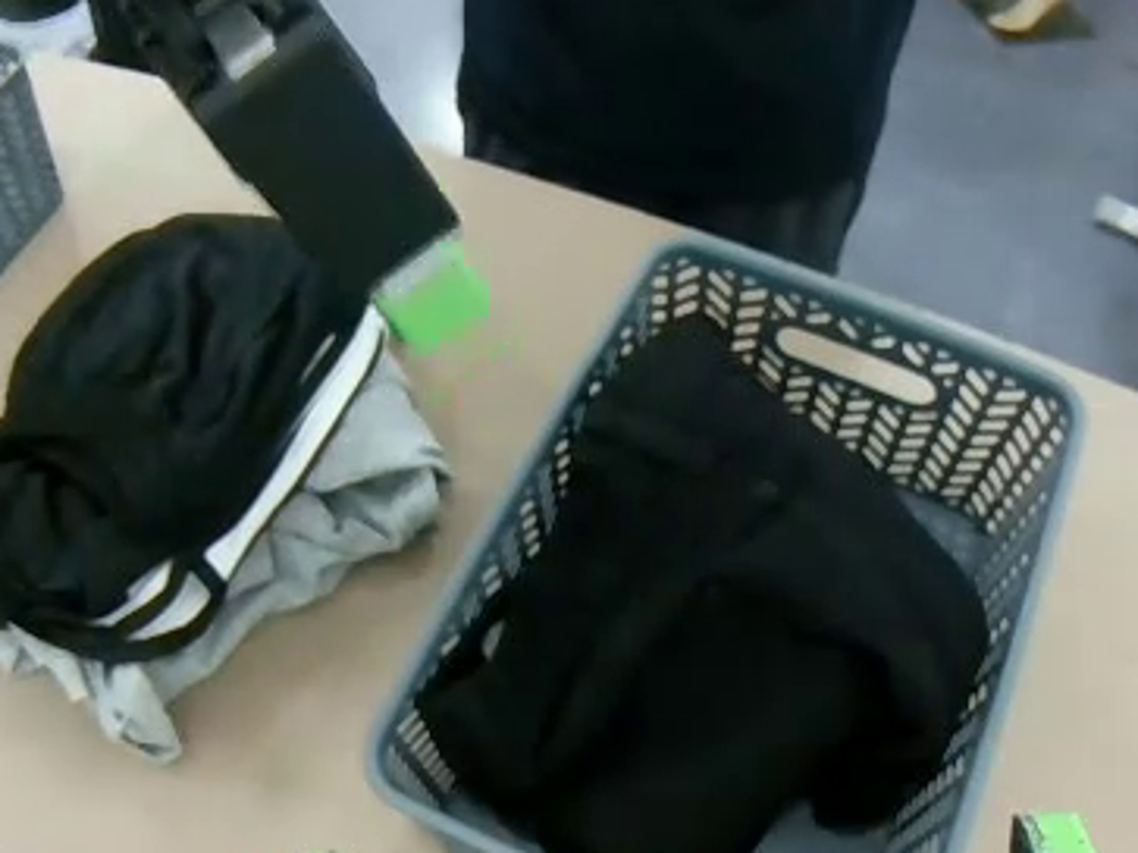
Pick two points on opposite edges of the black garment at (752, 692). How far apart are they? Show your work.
Real size ≈ 20.2 cm
Endpoints: (553, 526), (895, 811)
Size in the image = √((895 - 553)² + (811 - 526)²) = 445 px
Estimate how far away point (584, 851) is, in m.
0.460
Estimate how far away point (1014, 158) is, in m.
2.074
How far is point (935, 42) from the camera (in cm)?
222.2
